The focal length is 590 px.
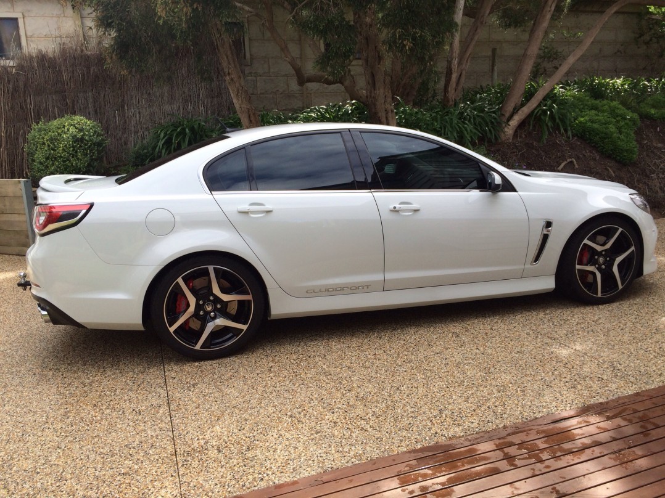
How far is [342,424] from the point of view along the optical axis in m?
3.17

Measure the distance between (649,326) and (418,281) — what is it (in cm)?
173

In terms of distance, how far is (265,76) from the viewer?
11836 mm

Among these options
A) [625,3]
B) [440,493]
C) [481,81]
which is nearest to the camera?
[440,493]

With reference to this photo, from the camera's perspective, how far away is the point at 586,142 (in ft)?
32.7

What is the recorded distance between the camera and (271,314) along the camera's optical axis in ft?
13.5

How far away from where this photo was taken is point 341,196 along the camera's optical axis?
417cm

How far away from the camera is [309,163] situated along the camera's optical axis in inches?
166

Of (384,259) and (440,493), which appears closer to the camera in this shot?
(440,493)

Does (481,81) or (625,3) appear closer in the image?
(625,3)

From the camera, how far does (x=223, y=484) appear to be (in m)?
2.71

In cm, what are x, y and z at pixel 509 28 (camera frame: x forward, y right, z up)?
(1231, 368, 459)

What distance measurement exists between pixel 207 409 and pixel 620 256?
3.45m

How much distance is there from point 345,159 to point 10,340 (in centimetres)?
296

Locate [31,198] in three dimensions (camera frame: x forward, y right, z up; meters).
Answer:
(7.12, -3.63, 0.61)

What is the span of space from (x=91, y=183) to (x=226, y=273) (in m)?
1.27

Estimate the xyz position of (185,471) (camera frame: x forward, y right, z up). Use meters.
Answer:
(2.82, -0.70, -1.06)

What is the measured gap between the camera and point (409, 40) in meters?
6.04

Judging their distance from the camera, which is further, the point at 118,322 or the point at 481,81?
the point at 481,81

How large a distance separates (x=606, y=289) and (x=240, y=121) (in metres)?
6.17

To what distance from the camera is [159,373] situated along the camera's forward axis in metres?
3.90

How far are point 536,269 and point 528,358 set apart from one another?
1.00 meters

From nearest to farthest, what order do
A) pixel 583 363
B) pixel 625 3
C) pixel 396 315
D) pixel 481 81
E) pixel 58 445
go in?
pixel 58 445 < pixel 583 363 < pixel 396 315 < pixel 625 3 < pixel 481 81
